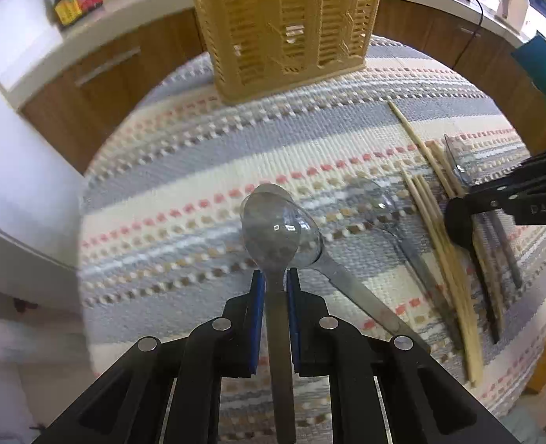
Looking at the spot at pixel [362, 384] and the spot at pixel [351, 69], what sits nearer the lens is the spot at pixel [362, 384].
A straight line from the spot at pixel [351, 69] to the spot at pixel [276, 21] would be 131 millimeters long.
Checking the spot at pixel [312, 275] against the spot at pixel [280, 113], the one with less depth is the spot at pixel [312, 275].
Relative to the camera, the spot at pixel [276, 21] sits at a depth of 153 millimeters.
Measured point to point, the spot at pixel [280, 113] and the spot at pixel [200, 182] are 110 millimeters apart.
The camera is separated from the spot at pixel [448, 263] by 168 millimeters.
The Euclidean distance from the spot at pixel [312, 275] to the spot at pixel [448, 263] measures 125 millimeters.
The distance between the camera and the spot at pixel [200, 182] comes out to 206 millimeters.
